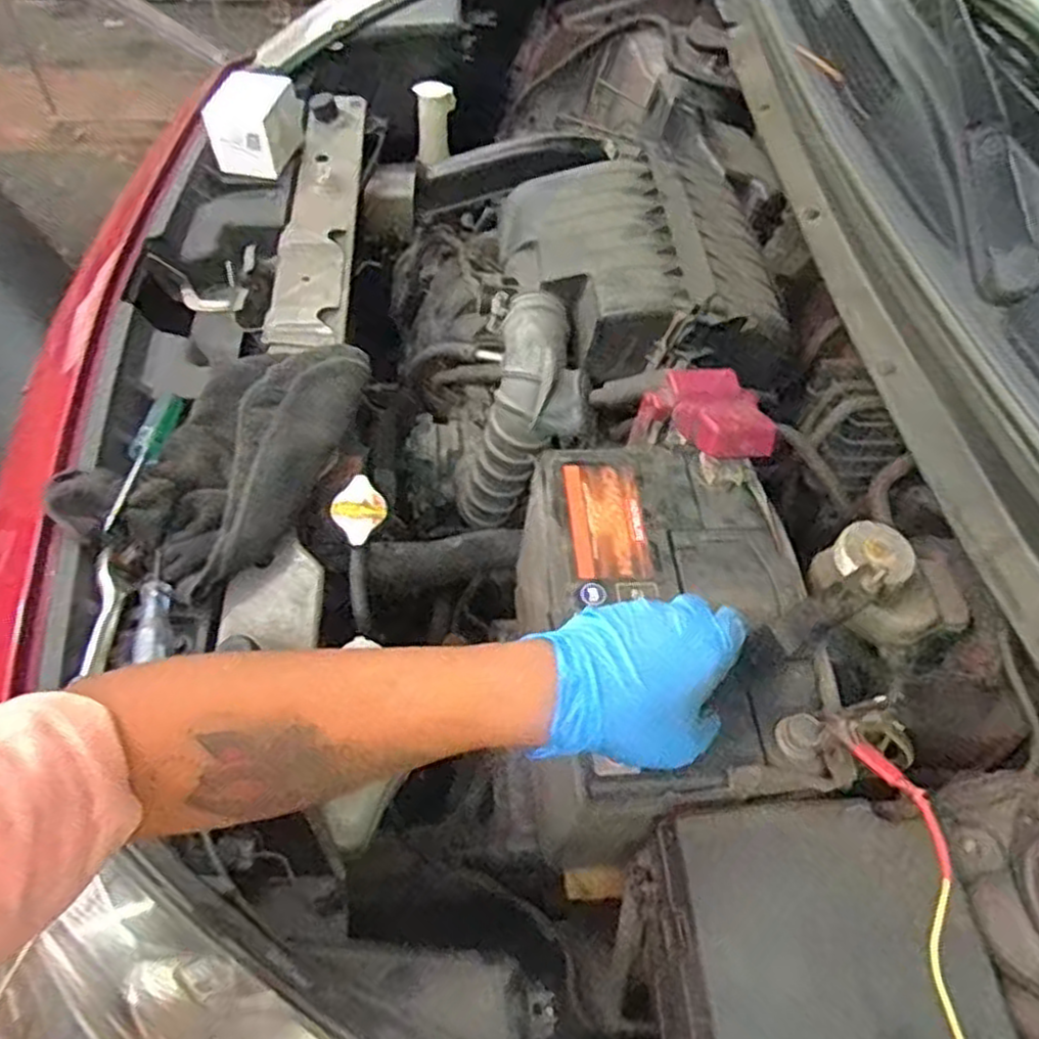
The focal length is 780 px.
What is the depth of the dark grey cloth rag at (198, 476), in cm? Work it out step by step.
Edges: (85, 536), (363, 351)
Actual span ~ 27.0 cm
Span in the image = sqrt((363 - 85)**2 + (536 - 351)**2) = 334 px
Distance from the camera = focal length * actual span / span in the image = 780 * 27.0 / 334 = 63.1 cm
